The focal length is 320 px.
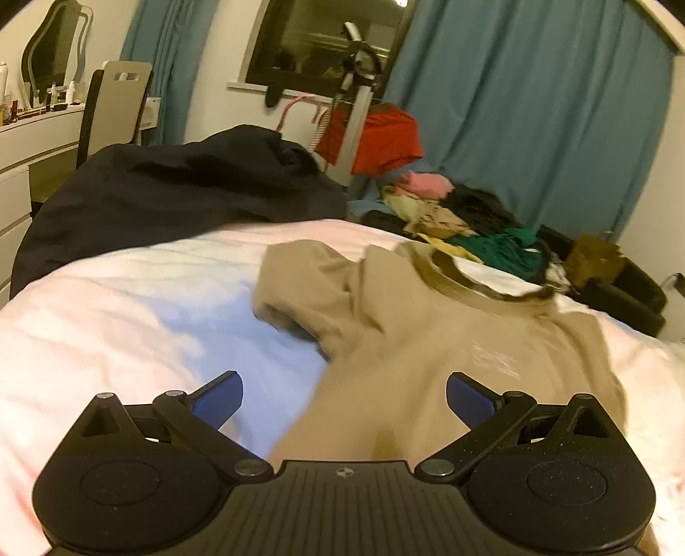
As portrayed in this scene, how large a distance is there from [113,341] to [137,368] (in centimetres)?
3.8

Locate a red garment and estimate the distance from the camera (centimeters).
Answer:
[380,137], 102.9 centimeters

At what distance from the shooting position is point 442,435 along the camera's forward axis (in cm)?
22.9

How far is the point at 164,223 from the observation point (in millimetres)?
338

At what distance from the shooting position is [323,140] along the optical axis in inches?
40.15

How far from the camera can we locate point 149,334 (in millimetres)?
235

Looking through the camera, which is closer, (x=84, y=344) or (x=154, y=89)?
(x=84, y=344)

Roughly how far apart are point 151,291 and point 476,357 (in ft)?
1.152

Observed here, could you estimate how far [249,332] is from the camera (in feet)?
0.939

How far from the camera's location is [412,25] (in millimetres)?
982

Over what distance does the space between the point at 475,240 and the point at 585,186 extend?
94.6cm

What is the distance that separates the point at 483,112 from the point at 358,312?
1.354 metres

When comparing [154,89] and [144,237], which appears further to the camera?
[154,89]

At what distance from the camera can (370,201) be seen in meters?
1.283

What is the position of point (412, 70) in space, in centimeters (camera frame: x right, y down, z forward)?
(29.1, -96.8, 110.0)

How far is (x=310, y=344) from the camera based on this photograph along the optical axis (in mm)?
299

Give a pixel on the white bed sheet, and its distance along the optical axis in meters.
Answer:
[128, 324], 0.234 meters

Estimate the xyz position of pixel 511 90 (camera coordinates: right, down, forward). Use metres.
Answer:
(0.780, -0.961, 1.113)

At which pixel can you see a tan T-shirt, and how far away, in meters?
[428, 342], 0.318 meters

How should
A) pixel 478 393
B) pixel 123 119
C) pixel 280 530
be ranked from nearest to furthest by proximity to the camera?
1. pixel 280 530
2. pixel 478 393
3. pixel 123 119
